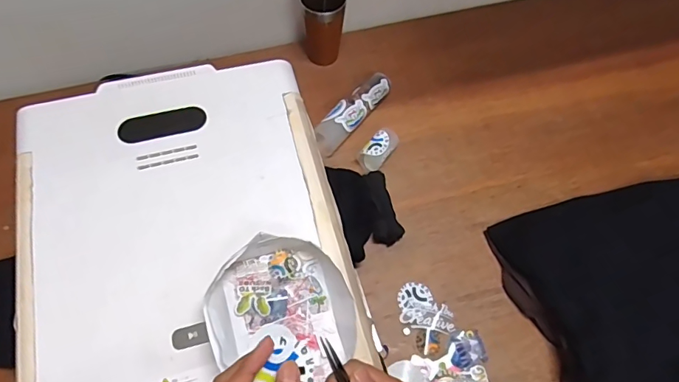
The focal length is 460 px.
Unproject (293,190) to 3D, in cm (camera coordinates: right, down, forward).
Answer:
(-6.3, -0.1, 63.2)

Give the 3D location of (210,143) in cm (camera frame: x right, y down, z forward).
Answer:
(-18.3, -6.8, 65.6)

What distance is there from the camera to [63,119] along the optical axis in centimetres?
66.0

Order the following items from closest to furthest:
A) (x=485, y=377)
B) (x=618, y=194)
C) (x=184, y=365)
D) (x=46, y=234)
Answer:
(x=184, y=365), (x=46, y=234), (x=485, y=377), (x=618, y=194)

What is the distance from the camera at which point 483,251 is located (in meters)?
0.78

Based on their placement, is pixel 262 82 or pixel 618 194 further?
pixel 618 194

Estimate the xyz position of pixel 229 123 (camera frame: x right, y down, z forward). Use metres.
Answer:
(-0.159, -0.098, 0.670)

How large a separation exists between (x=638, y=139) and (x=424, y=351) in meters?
0.59

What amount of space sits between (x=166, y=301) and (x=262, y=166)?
215 mm

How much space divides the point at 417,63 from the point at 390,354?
570 mm

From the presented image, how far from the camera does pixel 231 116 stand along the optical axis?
2.211 ft

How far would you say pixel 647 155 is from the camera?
0.89 metres

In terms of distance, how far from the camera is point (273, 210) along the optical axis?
2.040ft

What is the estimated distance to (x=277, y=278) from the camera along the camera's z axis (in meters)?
0.56

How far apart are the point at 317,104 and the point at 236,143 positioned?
30.4 cm

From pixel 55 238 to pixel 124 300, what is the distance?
0.404ft

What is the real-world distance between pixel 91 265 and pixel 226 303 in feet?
0.59

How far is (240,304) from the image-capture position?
1.783ft

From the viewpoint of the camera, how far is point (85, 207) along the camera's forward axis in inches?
23.80

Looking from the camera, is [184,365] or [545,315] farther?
[545,315]

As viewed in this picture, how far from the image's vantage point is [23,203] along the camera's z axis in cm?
61.1

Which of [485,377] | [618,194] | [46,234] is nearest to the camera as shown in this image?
[46,234]
